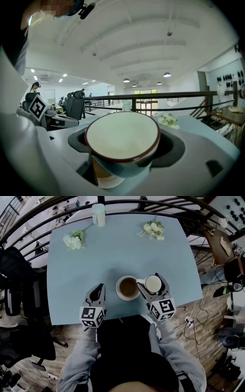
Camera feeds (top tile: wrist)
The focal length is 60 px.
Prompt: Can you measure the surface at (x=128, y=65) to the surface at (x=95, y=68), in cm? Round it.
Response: 247

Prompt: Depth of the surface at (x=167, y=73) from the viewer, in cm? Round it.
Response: 316

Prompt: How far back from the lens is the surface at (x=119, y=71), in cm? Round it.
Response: 514

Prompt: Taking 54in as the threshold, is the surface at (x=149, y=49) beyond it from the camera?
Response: Yes

